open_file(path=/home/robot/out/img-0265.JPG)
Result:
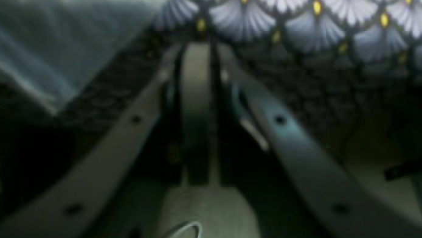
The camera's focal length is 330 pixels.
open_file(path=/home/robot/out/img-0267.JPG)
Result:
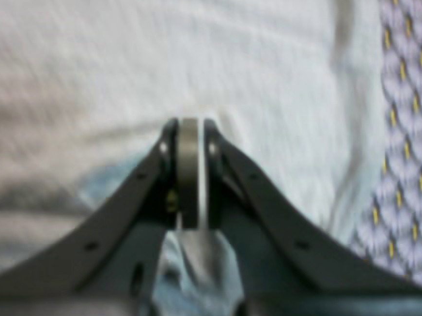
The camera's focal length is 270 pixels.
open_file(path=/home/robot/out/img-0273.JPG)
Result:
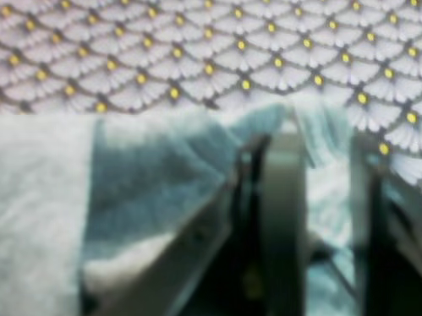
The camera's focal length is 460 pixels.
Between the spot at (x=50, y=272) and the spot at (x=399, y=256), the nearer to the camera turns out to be the spot at (x=399, y=256).
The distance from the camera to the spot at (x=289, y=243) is 9.0 cm.
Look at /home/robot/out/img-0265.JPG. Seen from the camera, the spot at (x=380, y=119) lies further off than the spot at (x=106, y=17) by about 88.9 cm.
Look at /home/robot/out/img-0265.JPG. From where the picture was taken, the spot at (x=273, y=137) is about 7.6 cm away.
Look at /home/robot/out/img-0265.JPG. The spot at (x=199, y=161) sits 10.0 cm from the camera.
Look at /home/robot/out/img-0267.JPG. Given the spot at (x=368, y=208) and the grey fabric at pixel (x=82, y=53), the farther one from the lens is the spot at (x=368, y=208).
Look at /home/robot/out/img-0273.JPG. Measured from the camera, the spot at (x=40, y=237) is 15.7 cm away.
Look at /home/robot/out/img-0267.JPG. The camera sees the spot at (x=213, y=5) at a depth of 18.6 cm.
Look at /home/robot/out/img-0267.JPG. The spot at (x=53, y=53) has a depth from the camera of 15.9 cm.
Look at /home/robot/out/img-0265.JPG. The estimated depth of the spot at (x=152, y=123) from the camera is 8.2 cm.
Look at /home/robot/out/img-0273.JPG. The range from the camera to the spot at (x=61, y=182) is 16.7 cm.
